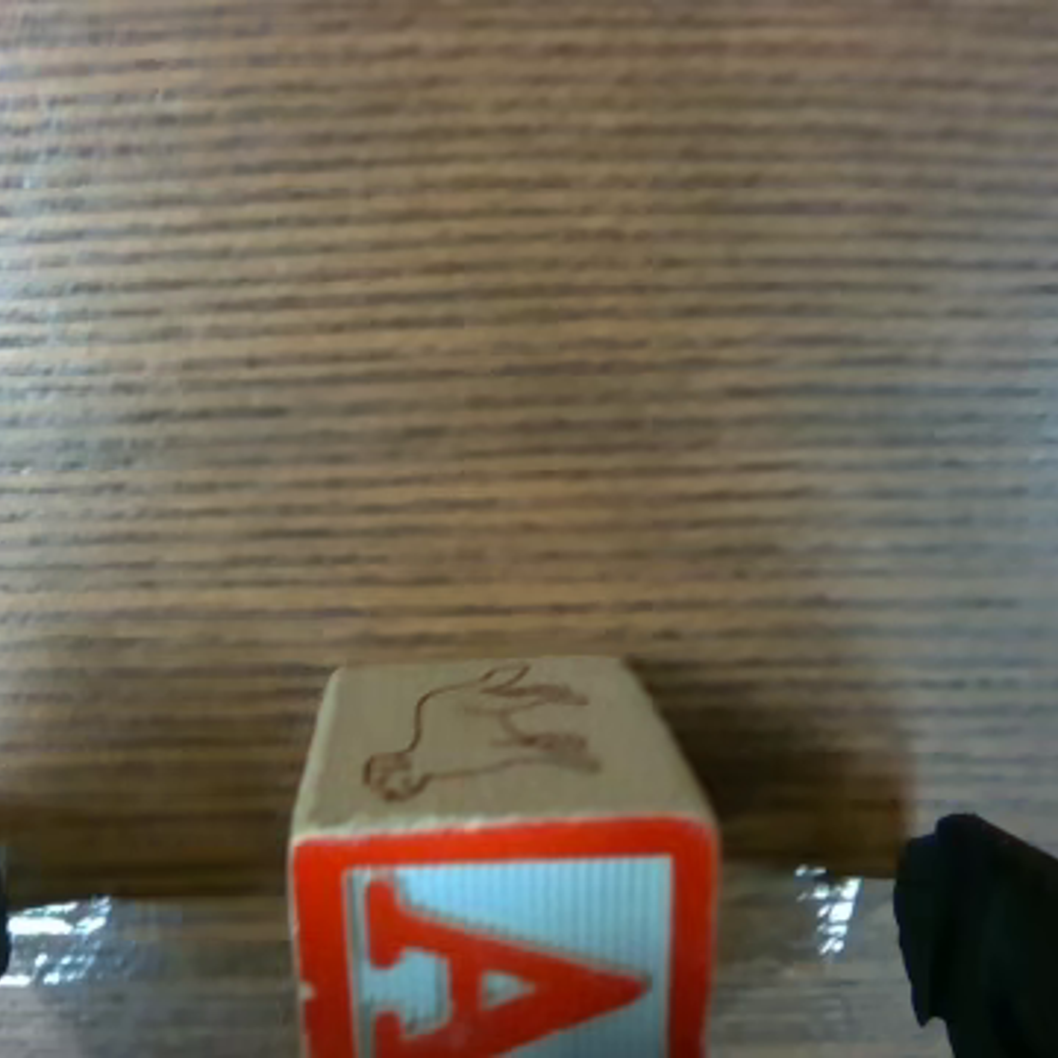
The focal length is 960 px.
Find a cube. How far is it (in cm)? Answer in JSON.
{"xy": [506, 833], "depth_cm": 6.6}
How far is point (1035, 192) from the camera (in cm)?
8.6
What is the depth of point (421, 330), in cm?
8.7
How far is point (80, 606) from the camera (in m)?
0.092
